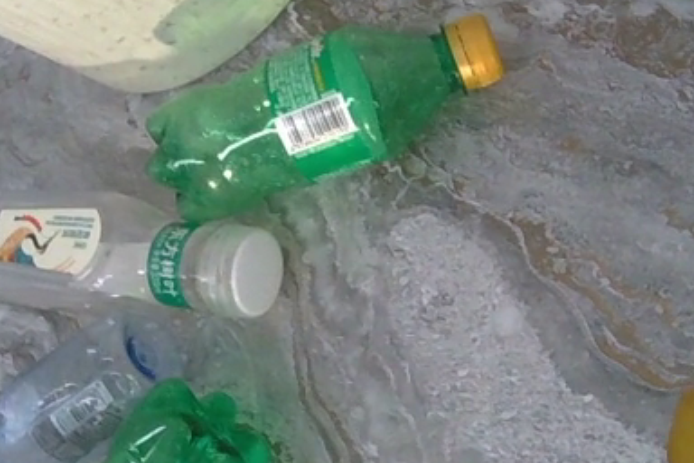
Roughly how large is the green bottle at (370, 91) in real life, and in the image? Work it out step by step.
Actual span ≈ 16.0 cm
Opposite edges: (148, 170), (496, 47)
Apparent span = √((496 - 148)² + (170 - 47)²) = 369 px
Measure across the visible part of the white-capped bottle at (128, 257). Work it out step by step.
Actual span ≈ 4.7 cm
Opposite edges: (127, 298), (131, 197)
Apparent span = √((131 - 127)² + (298 - 197)²) = 101 px
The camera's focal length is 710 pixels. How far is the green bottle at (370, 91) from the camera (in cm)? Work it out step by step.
Distance from the camera = focal length × actual span / apparent span = 710 × 16.0 / 369 = 30.8 cm
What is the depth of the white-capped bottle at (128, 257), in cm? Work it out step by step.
Distance from the camera = focal length × actual span / apparent span = 710 × 4.7 / 101 = 33.0 cm
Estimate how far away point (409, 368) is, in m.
0.285
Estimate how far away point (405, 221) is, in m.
0.310
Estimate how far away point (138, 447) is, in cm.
26.5
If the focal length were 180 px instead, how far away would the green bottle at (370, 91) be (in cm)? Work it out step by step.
Distance from the camera = focal length × actual span / apparent span = 180 × 16.0 / 369 = 7.8 cm
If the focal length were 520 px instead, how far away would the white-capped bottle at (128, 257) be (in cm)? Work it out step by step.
Distance from the camera = focal length × actual span / apparent span = 520 × 4.7 / 101 = 24.2 cm
